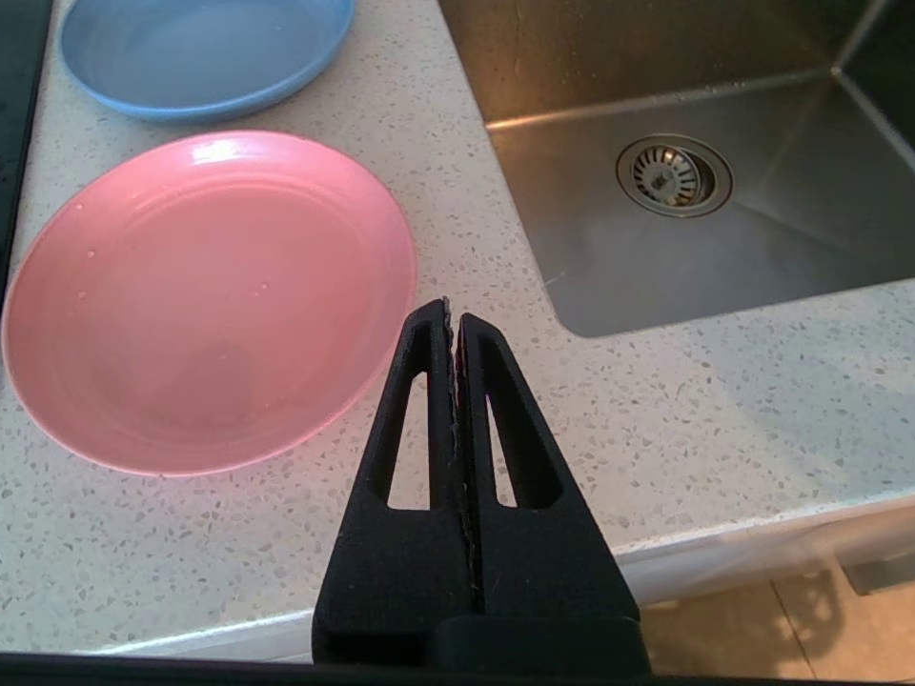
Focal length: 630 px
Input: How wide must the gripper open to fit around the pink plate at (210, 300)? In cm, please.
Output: That'd be about 19.1 cm.
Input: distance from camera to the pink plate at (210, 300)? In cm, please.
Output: Approximately 31.3 cm.
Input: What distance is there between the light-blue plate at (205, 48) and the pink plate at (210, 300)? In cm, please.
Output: About 21.7 cm apart.
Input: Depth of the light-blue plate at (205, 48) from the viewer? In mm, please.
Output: I'd estimate 425 mm.
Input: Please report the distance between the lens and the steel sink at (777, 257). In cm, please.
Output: Roughly 56.6 cm.
